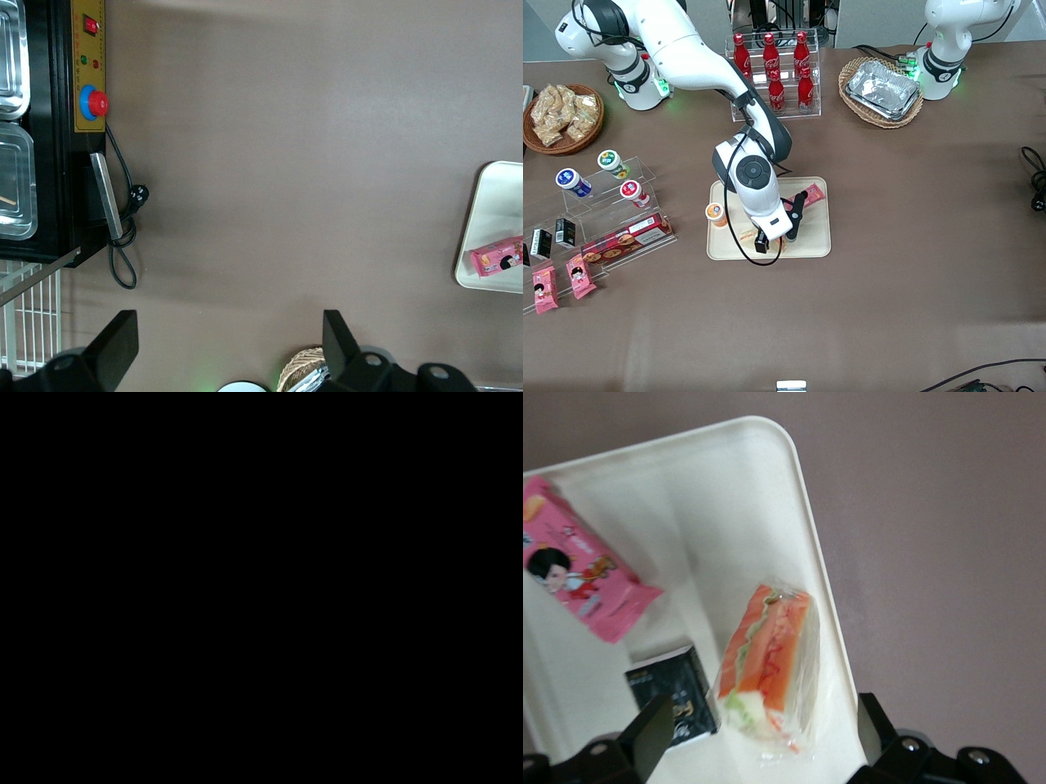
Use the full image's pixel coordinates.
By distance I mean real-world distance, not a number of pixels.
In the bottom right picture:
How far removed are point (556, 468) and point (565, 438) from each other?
0.027m

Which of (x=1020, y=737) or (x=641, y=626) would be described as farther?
(x=1020, y=737)

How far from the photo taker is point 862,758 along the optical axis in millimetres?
287

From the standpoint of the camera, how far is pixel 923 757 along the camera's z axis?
89mm

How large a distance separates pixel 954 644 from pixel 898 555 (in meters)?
0.097

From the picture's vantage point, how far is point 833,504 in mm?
263

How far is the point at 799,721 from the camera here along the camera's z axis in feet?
0.599

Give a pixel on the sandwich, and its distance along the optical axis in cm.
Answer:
[767, 665], 17.6 cm

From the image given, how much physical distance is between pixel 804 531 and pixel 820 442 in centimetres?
7.4

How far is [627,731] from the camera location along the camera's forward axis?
10.8 centimetres

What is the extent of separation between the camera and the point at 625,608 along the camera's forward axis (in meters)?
0.232

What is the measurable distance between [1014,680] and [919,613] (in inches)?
4.47

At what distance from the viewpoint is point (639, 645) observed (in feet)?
0.867

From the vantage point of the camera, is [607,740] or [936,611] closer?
[607,740]

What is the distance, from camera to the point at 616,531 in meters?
0.254

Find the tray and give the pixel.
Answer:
(801,498)

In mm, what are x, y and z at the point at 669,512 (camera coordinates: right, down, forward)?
(-96, -62, 255)

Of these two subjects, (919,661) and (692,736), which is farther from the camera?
(919,661)

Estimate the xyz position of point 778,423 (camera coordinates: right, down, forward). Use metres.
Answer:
(-0.007, -0.134, 0.254)
